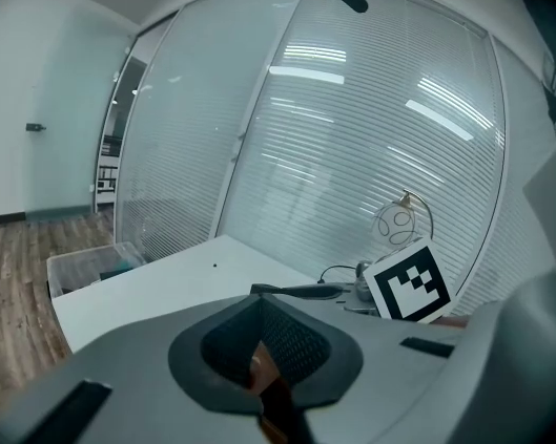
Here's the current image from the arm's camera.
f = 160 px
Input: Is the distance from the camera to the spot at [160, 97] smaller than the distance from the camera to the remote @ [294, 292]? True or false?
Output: false
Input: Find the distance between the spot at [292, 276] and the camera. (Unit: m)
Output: Depth: 0.574 m.
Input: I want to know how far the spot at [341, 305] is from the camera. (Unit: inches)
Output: 5.4 in from the camera.
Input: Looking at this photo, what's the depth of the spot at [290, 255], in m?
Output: Roughly 0.635 m from the viewpoint.
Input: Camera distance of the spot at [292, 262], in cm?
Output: Depth: 63.6 cm.
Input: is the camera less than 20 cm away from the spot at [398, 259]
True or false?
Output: true
